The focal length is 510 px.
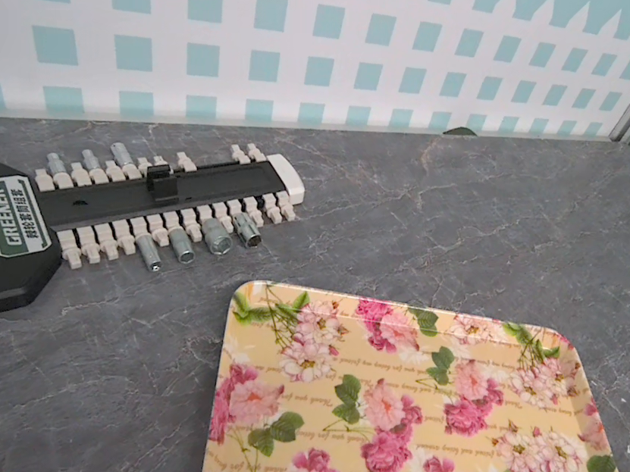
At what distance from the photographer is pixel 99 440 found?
0.305 metres

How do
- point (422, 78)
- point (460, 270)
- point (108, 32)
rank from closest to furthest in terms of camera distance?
point (460, 270) → point (108, 32) → point (422, 78)

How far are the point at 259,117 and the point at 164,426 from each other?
0.364 metres

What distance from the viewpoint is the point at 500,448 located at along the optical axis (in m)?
0.341

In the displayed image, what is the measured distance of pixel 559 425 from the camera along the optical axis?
1.202 feet

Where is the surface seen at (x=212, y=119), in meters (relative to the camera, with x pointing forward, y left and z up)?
(0.583, 0.101, 0.112)

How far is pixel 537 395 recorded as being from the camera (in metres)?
0.383

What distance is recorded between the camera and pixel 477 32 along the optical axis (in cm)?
61.1

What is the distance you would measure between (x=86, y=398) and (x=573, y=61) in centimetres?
68.8

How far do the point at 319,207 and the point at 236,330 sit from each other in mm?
160

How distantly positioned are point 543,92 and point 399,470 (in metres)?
0.581

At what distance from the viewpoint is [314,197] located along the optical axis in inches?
19.62

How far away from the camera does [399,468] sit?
31.8 cm

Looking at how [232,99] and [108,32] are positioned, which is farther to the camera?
[232,99]

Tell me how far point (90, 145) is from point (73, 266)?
0.133m

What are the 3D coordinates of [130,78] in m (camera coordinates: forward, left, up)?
(0.532, 0.166, 0.134)

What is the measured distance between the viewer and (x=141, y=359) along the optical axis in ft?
1.134

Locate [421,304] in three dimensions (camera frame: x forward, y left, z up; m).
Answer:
(0.432, -0.096, -0.056)

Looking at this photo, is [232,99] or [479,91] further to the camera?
[479,91]

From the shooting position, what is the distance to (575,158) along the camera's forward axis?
0.686 metres

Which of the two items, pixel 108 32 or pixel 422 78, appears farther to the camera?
pixel 422 78

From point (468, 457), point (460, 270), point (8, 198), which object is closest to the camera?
point (468, 457)

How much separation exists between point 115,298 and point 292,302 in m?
0.121
